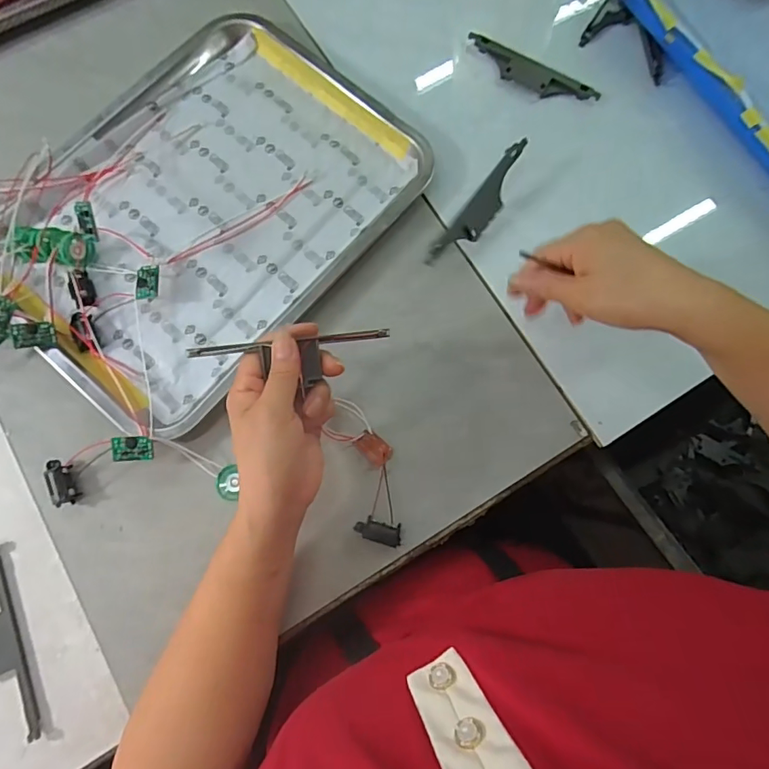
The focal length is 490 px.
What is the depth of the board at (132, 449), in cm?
36.4
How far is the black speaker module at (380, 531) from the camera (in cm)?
36.9
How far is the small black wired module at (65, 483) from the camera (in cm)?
37.7
